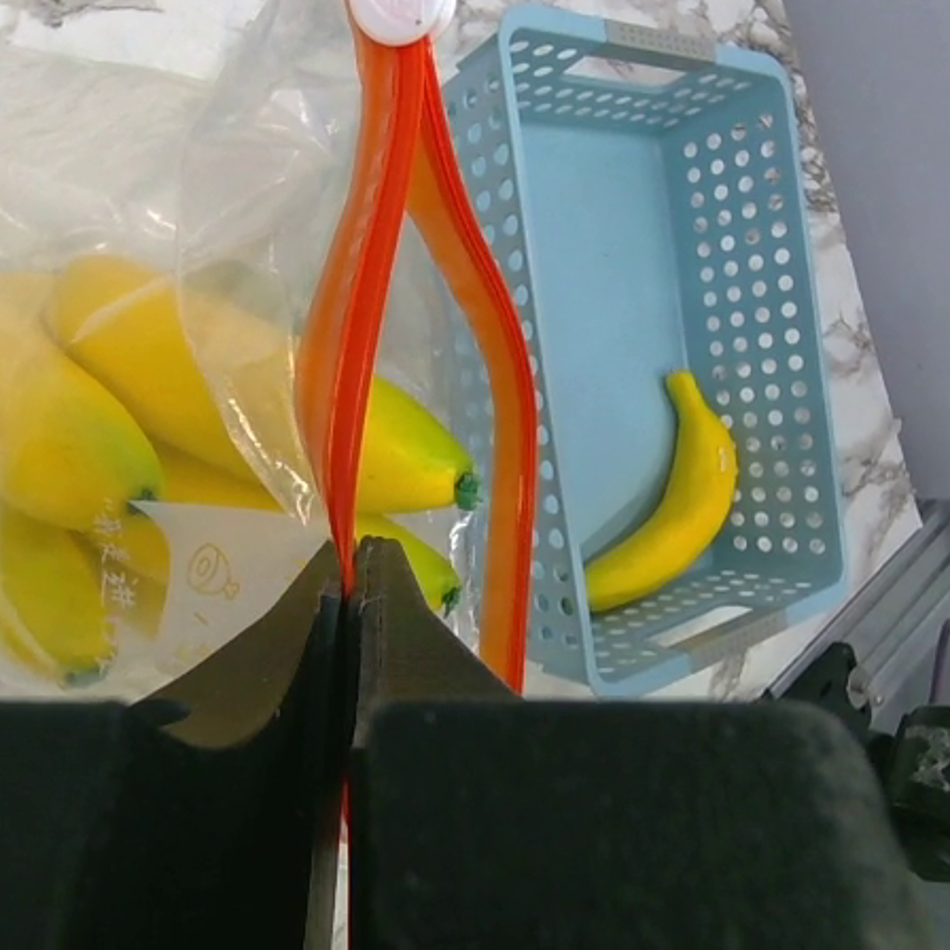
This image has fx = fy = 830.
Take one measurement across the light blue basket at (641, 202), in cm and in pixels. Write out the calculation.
Real span ≈ 29.6 cm
Edges: (607, 21), (703, 667)
Apparent span = √((703 - 607)² + (667 - 21)²) = 653 px
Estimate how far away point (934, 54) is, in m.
0.583
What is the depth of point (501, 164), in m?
0.337
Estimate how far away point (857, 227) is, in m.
0.665
